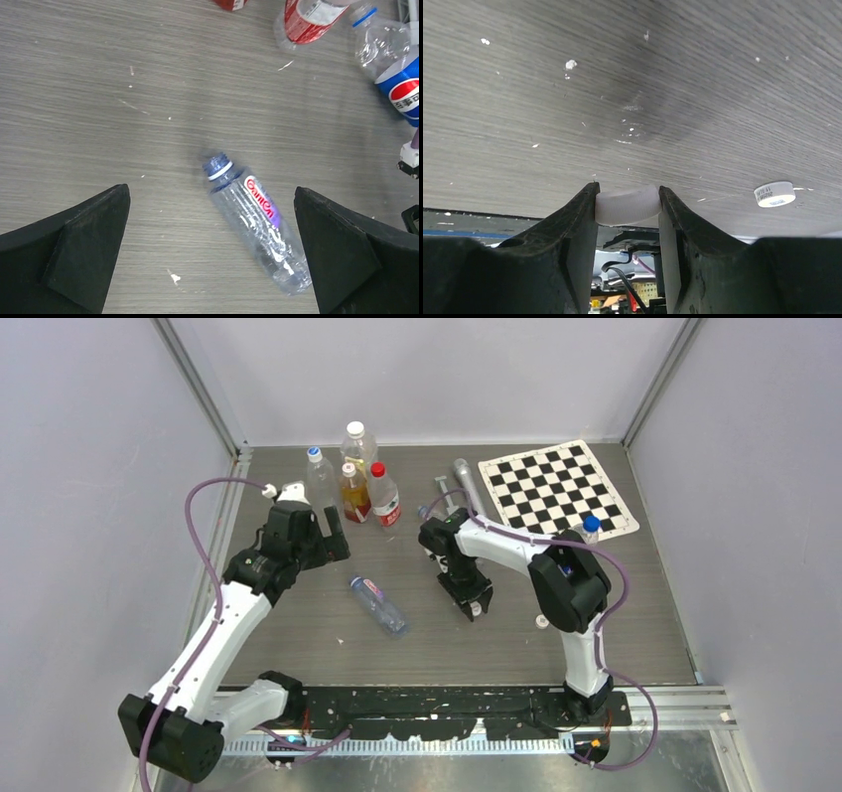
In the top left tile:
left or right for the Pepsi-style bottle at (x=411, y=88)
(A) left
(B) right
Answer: B
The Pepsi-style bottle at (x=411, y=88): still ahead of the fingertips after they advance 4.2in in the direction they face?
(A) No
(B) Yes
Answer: B
